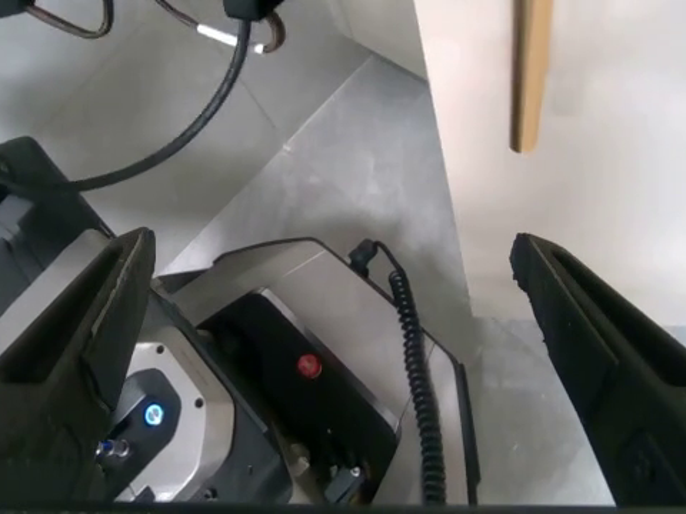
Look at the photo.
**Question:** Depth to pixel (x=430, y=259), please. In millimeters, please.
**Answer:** ~746 millimeters

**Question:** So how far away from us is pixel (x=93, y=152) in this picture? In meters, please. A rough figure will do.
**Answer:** ~0.72 meters

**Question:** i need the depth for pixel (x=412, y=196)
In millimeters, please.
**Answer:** ~795 millimeters

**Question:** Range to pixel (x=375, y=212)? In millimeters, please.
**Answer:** ~803 millimeters

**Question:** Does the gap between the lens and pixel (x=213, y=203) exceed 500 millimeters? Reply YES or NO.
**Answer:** YES

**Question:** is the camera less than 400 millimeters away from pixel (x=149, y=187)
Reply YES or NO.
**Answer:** NO

